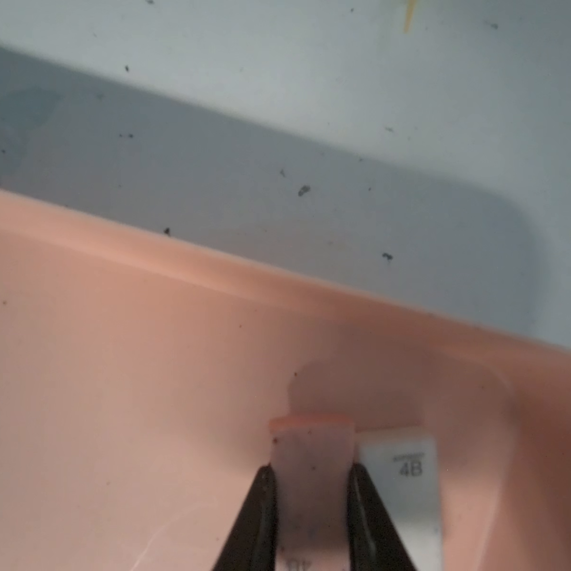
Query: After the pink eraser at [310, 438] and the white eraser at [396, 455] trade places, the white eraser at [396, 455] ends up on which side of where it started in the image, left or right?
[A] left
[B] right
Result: [A]
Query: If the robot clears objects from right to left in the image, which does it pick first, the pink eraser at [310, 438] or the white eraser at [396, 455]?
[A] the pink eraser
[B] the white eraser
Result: [B]
